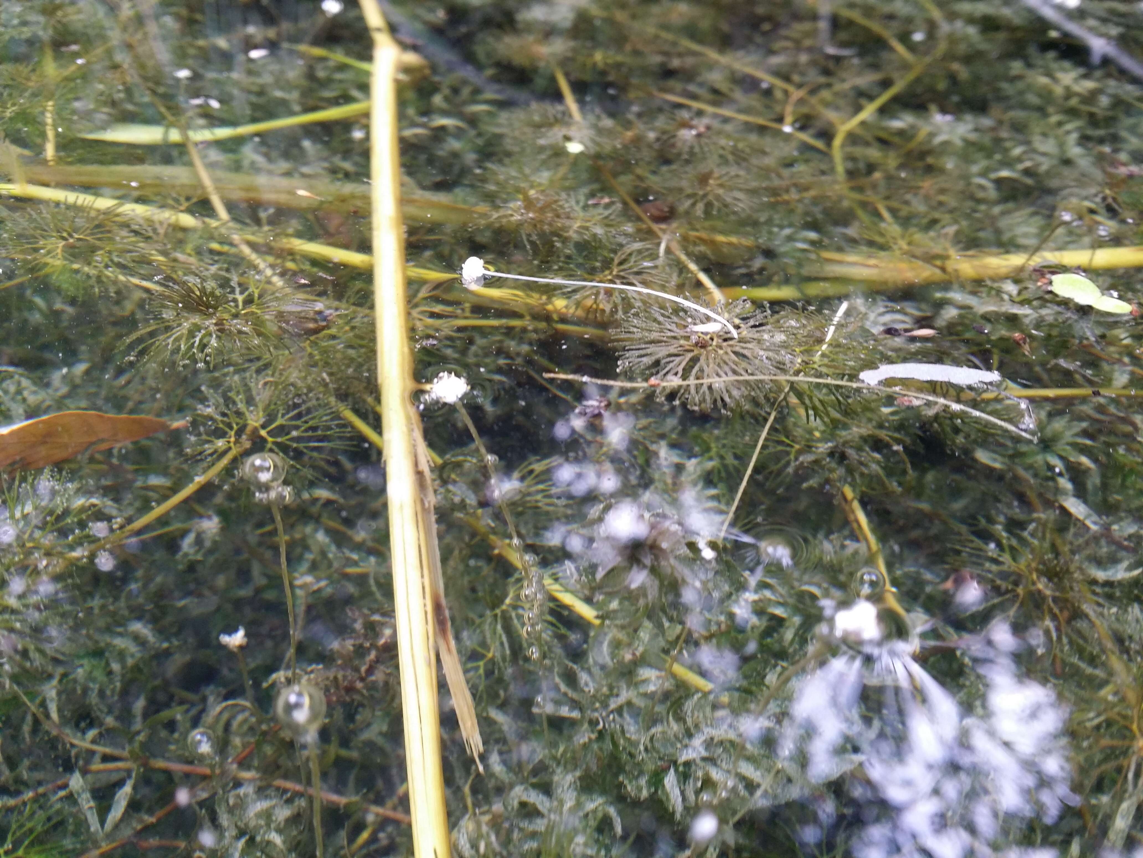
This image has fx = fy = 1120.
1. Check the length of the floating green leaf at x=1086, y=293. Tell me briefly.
Roughly 0.4 inches at its longest.
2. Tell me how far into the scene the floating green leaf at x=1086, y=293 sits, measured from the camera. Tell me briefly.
5.2 inches or so.
